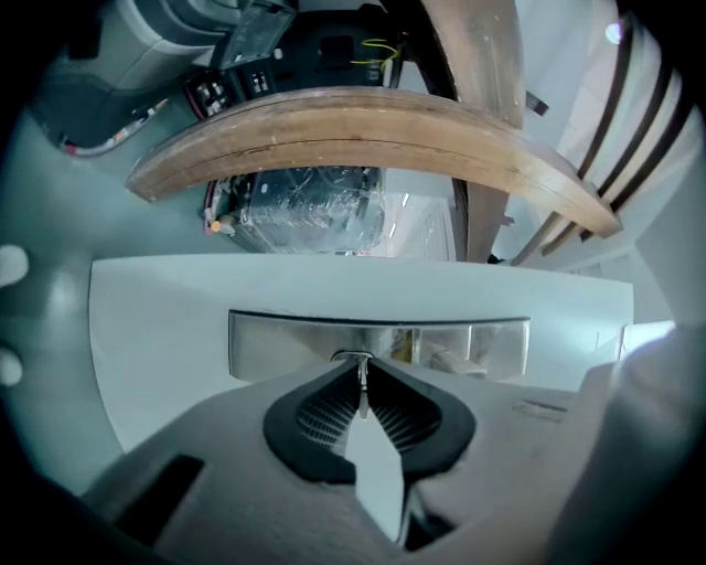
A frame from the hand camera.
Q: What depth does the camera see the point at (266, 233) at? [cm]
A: 93.5 cm.
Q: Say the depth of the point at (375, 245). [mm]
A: 1003 mm.
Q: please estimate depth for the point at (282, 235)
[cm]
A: 94.7 cm.
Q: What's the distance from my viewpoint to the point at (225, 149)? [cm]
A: 28.7 cm.
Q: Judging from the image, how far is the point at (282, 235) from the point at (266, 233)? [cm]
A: 11.0 cm.
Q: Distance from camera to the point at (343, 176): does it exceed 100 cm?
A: No.
